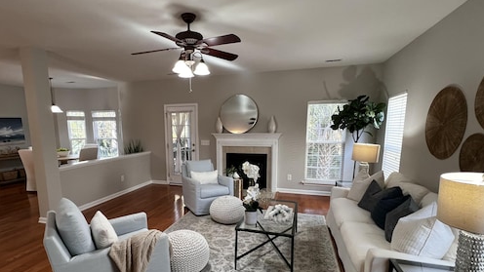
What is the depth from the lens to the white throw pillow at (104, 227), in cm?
207.8
